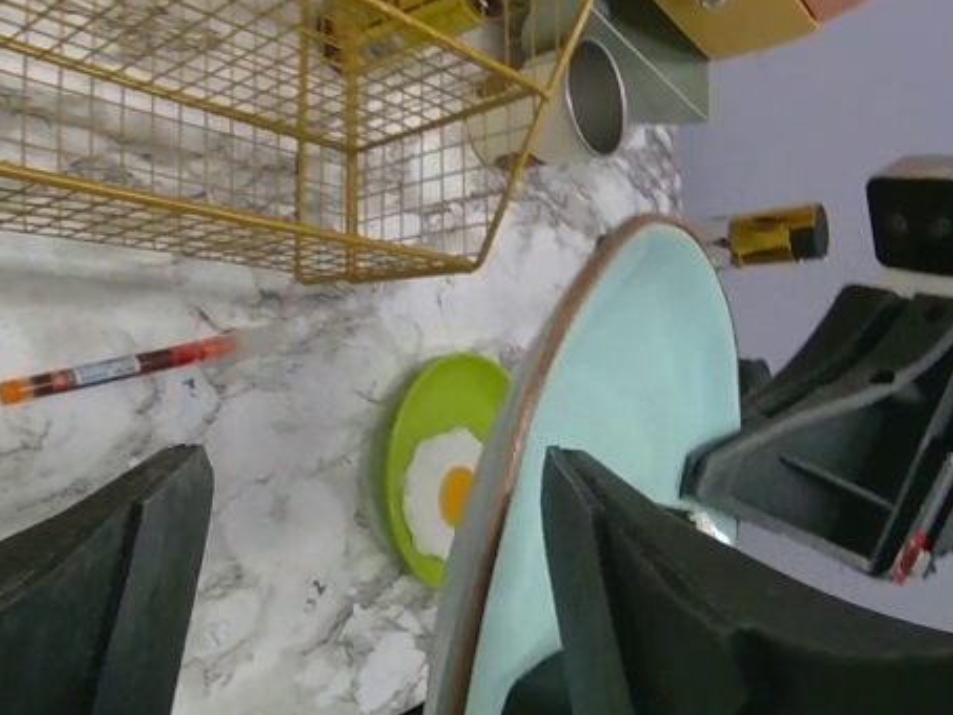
Which horizontal direction does the pale blue-green plate near 625,381 take toward the green plate near 457,392 in this image, right or left? -> left
Quick one: is the pale blue-green plate near 625,381 closer to the lens than the green plate near 457,392, or farther? -> closer
